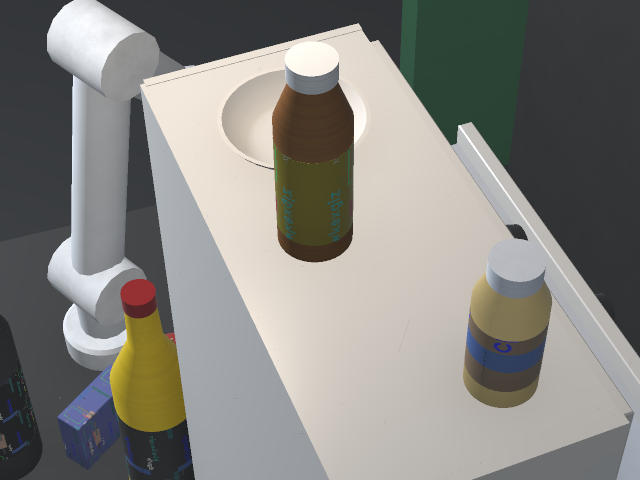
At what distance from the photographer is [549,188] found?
1707 millimetres

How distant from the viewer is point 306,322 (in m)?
0.807

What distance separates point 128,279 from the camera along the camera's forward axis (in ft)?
4.634

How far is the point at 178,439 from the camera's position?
1.267m

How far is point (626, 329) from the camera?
5.193 ft

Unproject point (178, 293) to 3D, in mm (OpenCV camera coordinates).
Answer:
(-110, 42, 1067)

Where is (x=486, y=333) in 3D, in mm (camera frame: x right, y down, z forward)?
(88, 49, 724)

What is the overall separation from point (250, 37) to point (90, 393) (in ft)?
6.174

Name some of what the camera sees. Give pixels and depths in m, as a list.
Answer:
- bottle [150, 392]: 1.214 m

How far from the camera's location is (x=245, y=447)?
971 millimetres

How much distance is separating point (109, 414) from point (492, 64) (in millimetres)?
1452

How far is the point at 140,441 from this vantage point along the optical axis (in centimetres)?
126.2

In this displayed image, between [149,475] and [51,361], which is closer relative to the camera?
[149,475]

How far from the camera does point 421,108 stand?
37.34 inches

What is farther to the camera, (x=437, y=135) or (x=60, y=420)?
(x=60, y=420)

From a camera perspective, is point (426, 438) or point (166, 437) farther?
point (166, 437)

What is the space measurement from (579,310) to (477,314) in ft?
0.914

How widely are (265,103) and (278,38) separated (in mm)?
2248
